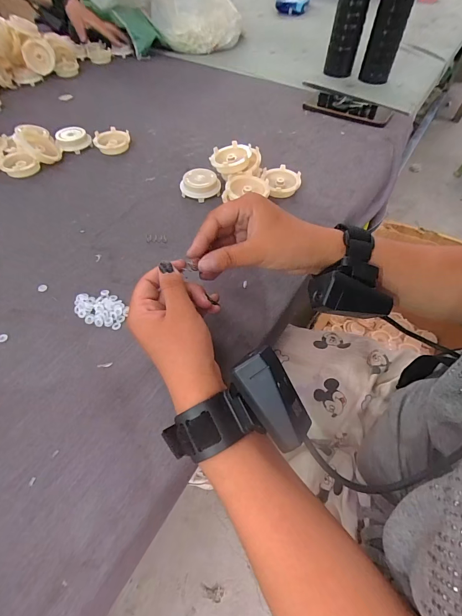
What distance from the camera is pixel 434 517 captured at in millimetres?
168

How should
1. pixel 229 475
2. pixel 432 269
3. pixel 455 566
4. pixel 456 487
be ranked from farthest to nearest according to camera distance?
pixel 432 269 → pixel 229 475 → pixel 456 487 → pixel 455 566

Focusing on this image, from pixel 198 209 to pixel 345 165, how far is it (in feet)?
0.874

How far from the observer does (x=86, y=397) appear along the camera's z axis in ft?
0.906

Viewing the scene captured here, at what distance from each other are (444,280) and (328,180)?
272mm

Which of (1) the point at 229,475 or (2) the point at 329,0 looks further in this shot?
(2) the point at 329,0

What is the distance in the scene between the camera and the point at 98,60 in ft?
2.515

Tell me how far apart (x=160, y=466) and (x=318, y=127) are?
2.045 ft

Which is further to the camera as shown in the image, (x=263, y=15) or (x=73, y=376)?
(x=263, y=15)

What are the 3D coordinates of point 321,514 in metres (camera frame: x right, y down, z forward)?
(0.061, 0.141, 0.215)

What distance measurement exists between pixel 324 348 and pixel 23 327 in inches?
13.76

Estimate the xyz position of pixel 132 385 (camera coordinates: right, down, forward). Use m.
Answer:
(-0.089, 0.070, 0.284)

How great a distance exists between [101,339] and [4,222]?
0.246m

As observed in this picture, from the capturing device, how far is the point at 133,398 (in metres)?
0.278

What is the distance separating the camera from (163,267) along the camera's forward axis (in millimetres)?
268

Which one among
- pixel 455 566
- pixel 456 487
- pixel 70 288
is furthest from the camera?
pixel 70 288

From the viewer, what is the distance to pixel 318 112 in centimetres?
62.4

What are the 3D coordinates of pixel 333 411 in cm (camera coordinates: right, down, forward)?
(12.2, 12.4, 37.7)

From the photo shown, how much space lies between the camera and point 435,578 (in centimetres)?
14.7

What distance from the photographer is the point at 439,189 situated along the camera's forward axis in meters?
1.651

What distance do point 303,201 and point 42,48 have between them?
66.1 cm

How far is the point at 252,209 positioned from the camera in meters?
0.273
